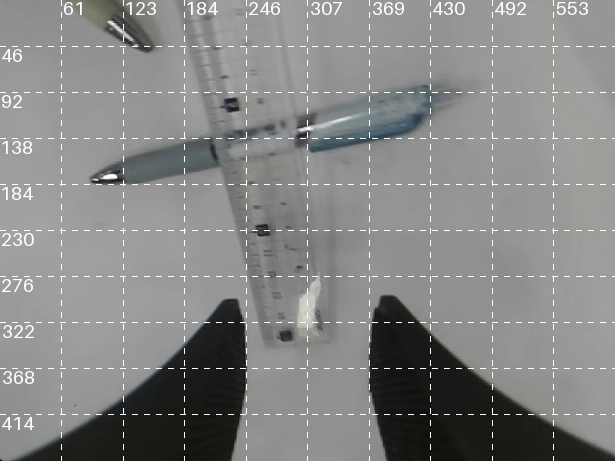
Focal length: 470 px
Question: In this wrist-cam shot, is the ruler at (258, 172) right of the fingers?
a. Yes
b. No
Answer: b. No

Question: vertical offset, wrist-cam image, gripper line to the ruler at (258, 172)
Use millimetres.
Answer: Up: 9 mm

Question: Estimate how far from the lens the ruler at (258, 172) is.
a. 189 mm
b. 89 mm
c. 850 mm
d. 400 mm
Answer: a. 189 mm

